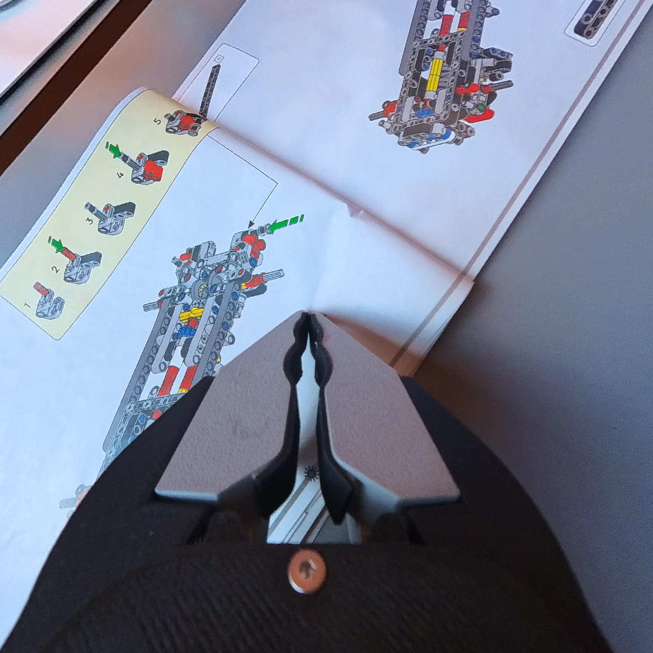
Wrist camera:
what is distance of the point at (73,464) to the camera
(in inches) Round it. 5 in
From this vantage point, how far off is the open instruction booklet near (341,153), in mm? 171 mm
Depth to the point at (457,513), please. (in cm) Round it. 6 cm
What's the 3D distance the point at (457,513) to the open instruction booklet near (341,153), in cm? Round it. 17 cm
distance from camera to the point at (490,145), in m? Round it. 0.17 m
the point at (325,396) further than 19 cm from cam no
